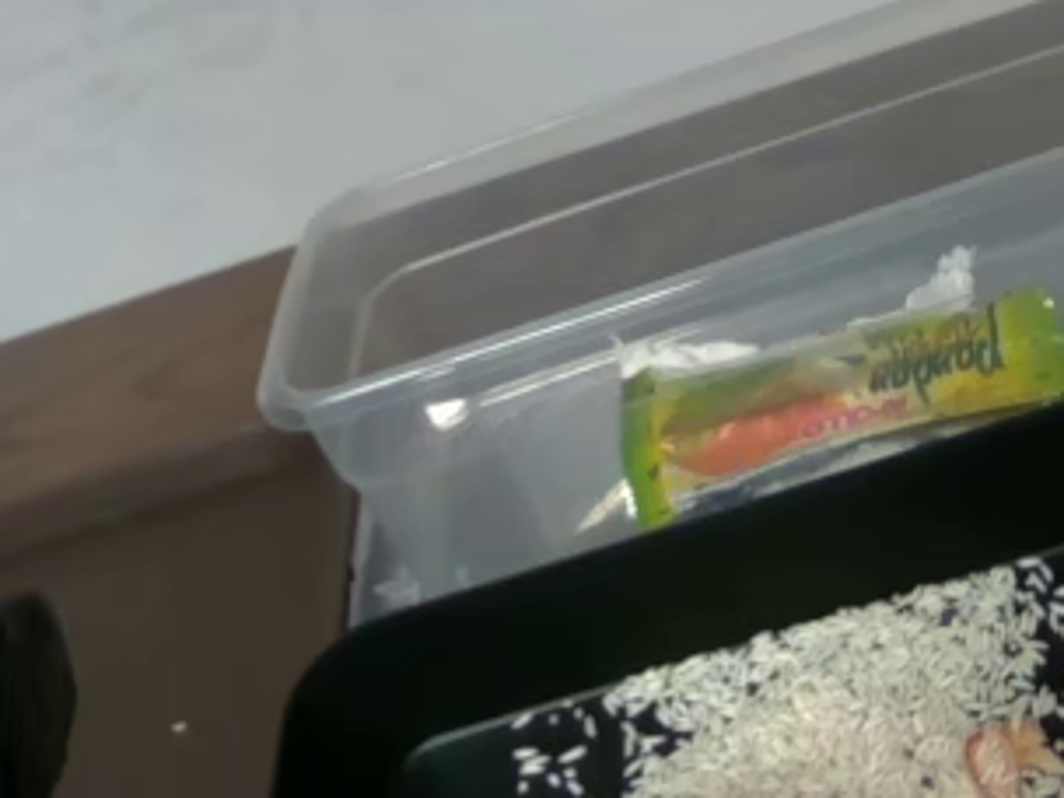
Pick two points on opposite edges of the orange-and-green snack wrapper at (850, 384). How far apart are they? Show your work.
True size ≈ 13.7 cm
Edges: (625, 455), (1060, 319)
Size in pixels = √((1060 - 625)² + (455 - 319)²) = 456 px
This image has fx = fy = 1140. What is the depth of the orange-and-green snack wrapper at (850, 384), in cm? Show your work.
Distance from the camera = focal length × true size / size in pixels = 1140 × 13.7 / 456 = 34.2 cm
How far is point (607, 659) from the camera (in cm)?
31.3
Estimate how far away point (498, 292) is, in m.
0.422
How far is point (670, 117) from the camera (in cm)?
40.5
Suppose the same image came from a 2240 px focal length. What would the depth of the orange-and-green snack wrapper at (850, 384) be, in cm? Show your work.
Distance from the camera = focal length × true size / size in pixels = 2240 × 13.7 / 456 = 67.3 cm
